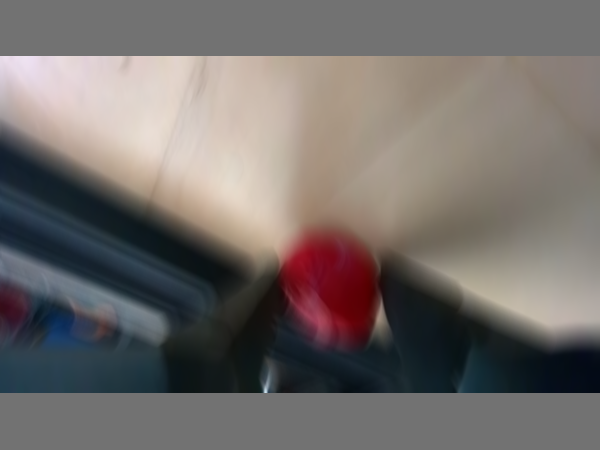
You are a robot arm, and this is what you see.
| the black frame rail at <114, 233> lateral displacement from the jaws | Left: 8.2 centimeters |
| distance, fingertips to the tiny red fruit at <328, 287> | 1.2 centimeters |
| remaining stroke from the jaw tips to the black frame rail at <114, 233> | 1.0 centimeters |
